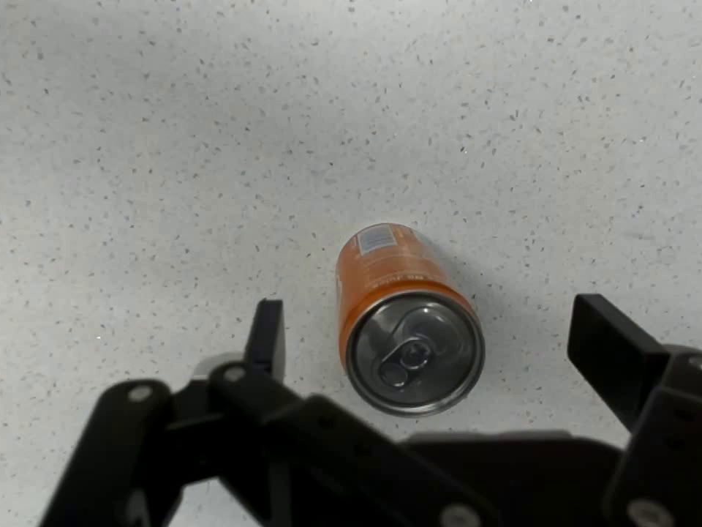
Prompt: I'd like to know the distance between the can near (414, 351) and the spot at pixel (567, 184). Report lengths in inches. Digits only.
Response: 5.9

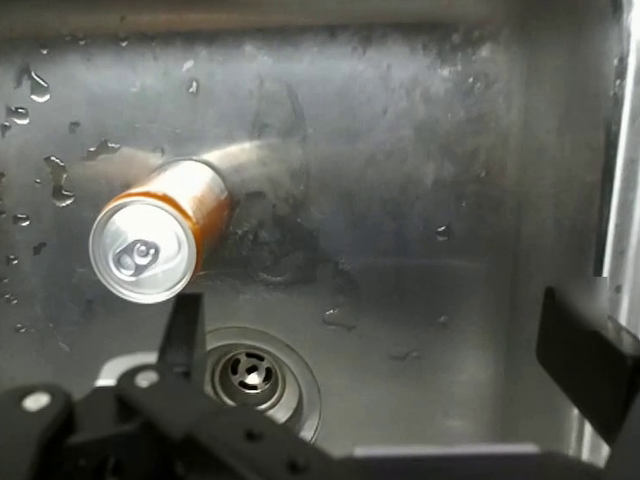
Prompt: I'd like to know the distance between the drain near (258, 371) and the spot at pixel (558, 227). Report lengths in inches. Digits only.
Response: 8.2

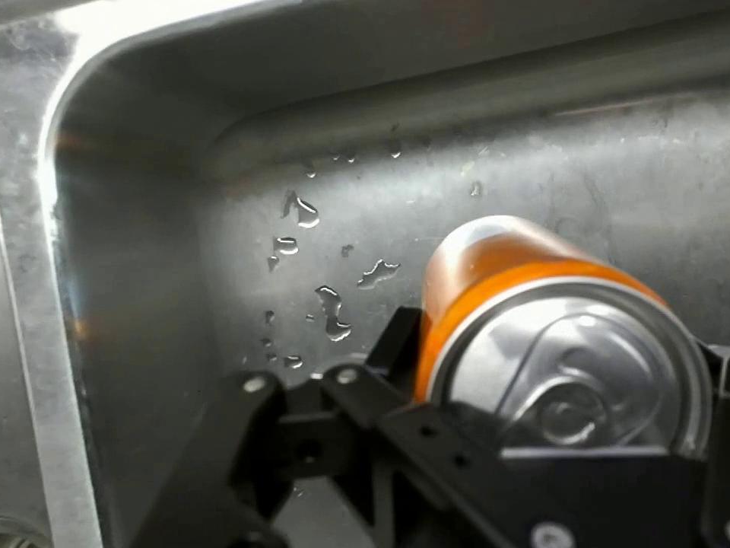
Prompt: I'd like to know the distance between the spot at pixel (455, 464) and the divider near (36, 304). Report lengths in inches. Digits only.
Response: 7.6

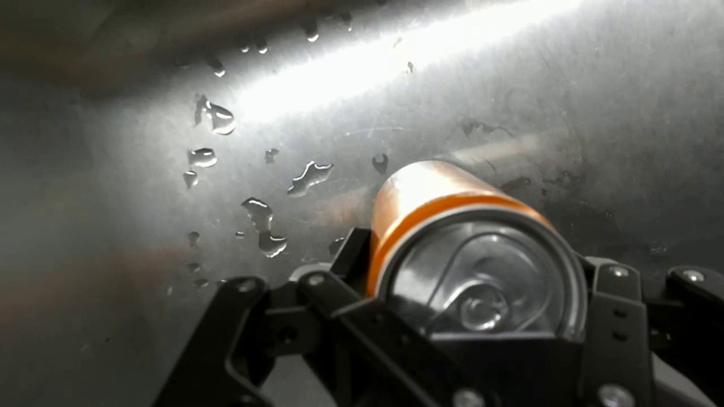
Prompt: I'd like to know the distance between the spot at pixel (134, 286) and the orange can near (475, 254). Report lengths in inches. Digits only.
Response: 6.6

